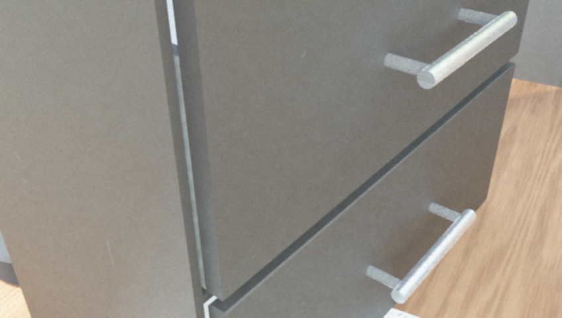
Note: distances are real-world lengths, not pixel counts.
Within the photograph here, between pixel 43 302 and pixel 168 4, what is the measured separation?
0.846ft

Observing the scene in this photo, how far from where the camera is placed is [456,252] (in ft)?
1.91

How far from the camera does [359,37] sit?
31.6cm

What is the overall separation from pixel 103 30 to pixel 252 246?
0.415 ft

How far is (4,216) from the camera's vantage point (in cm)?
43.4

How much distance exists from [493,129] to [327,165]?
294 mm

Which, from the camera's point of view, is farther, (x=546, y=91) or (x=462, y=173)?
(x=546, y=91)

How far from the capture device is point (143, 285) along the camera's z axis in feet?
1.09

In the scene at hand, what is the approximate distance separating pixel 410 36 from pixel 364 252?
15.3 cm

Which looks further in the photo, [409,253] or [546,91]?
[546,91]

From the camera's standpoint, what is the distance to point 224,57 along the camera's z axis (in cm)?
23.9

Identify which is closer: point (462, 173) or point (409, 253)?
point (409, 253)

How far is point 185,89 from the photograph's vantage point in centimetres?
24.2

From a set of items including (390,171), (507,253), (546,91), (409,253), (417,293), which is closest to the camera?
(390,171)

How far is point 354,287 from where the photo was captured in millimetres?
431

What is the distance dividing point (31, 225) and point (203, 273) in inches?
6.50

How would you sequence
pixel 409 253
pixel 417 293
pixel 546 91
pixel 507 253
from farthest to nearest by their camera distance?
pixel 546 91
pixel 507 253
pixel 417 293
pixel 409 253

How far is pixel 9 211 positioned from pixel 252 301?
8.06 inches

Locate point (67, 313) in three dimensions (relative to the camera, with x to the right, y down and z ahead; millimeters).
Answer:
(-156, 113, 440)

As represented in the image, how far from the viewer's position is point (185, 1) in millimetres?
219

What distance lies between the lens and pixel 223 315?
306 millimetres

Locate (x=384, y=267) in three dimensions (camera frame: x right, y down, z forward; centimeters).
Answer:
(8.0, 8.4, 46.6)

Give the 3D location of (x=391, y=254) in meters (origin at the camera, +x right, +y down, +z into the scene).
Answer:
(0.086, 0.074, 0.467)
